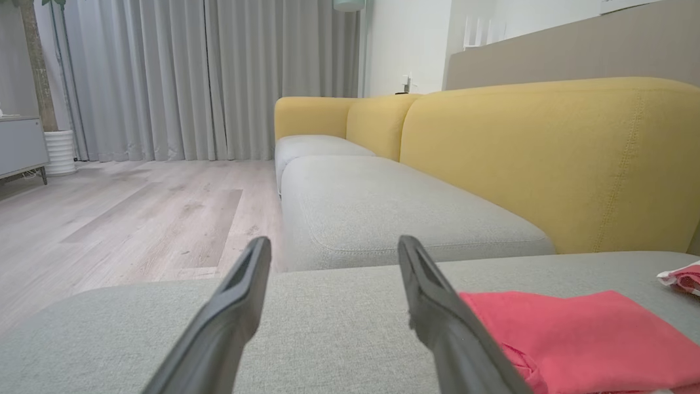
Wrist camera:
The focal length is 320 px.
Say the depth of the point at (249, 89). (Unit: m) Number only. 3.37
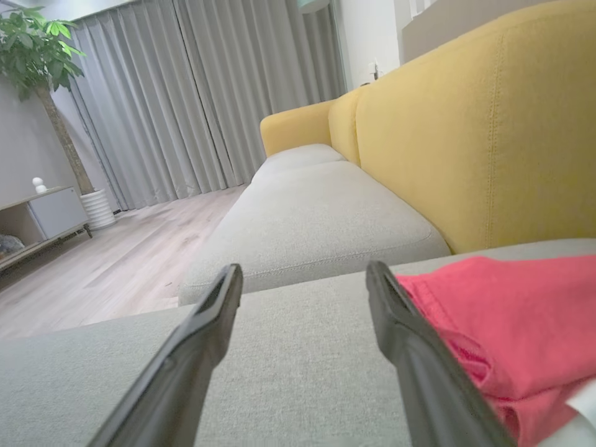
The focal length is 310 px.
Say the depth of the point at (168, 194). (Unit: m) Number only. 3.73
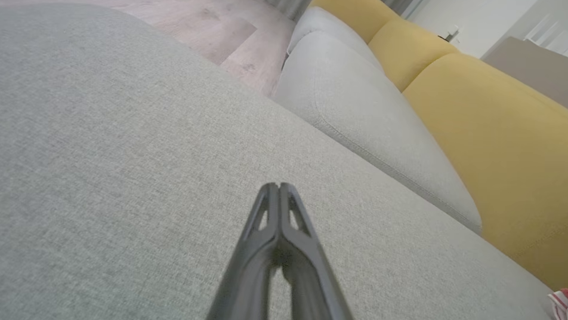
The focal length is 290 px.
Say the depth of the point at (369, 237). (Unit: m) Number only. 0.27
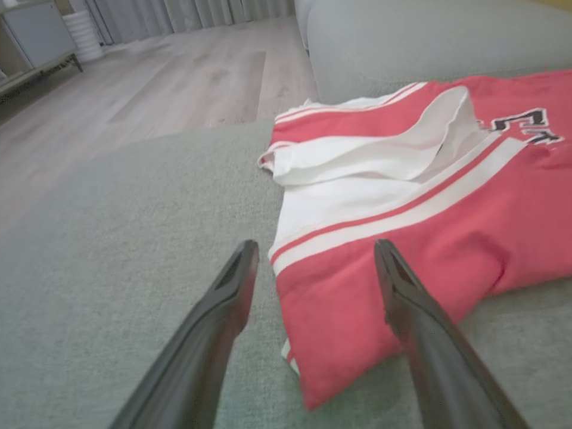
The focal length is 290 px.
Say the depth of the point at (51, 345). (Unit: m) Number only. 0.14
